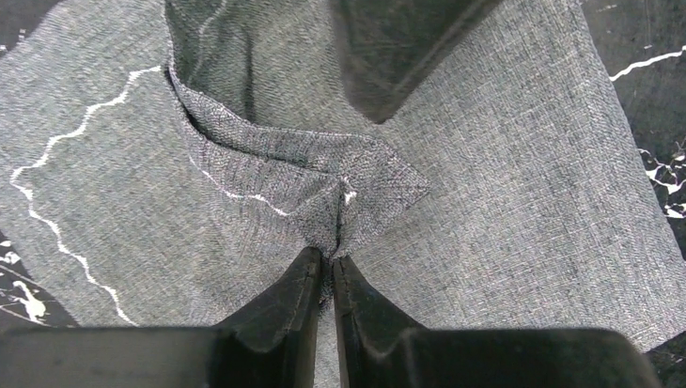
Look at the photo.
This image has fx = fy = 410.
How far from the spot at pixel (657,13) is the spot at pixel (388,307) in metres? Just the number.
0.162

The spot at pixel (2,90) vs the spot at pixel (388,307): is the first one nearer the camera? Write 1 for yes and 0 for no.
0

Less than 0.4 metres between the lens and the spot at pixel (70,54)? Write 1 for yes and 0 for no.
1

For this image, determine the depth of the spot at pixel (31,73). (Unit: metres) Just the number.
0.163

the depth at the spot at pixel (263,83) in metres? Just the number.
0.163

Depth estimate for the spot at pixel (657,13), please. (Unit: metres) Just the number.
0.161

what depth is the spot at pixel (635,159) at
(Unit: metres) Just the number.
0.173

